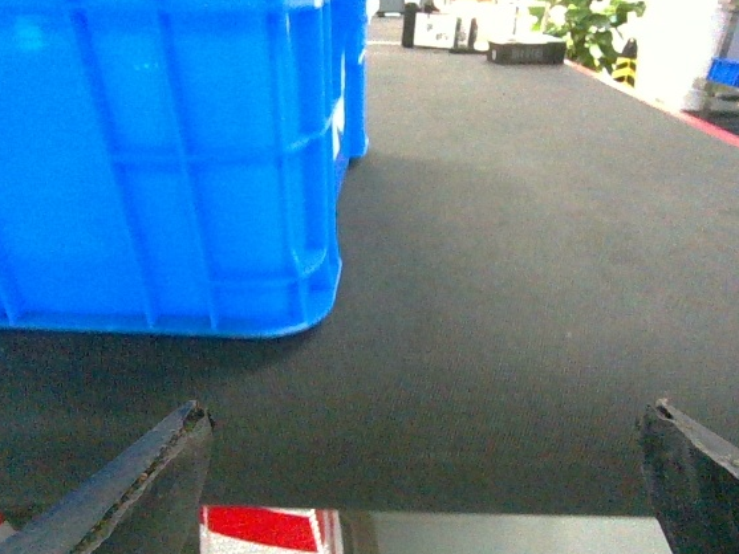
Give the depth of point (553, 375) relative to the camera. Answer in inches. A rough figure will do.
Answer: 9 in
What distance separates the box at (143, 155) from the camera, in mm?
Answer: 201 mm
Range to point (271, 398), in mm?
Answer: 224 mm
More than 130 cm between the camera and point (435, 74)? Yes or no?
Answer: No
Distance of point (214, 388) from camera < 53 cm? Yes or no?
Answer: Yes
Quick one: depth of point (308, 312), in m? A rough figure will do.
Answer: 0.25 m
